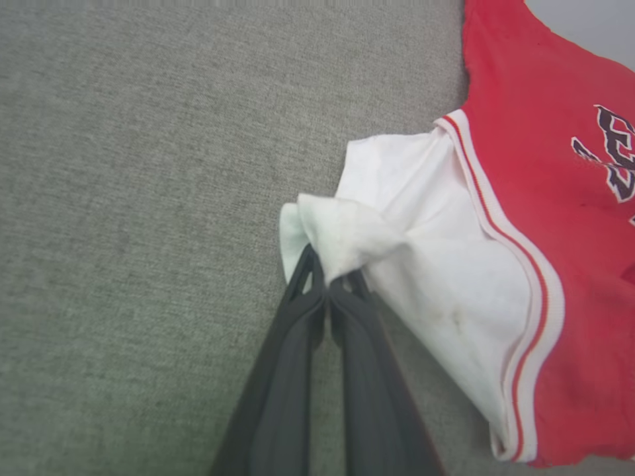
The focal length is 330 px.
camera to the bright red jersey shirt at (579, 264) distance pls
About 154 mm.
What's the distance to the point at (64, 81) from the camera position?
About 139 mm.
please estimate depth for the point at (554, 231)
About 159 mm.
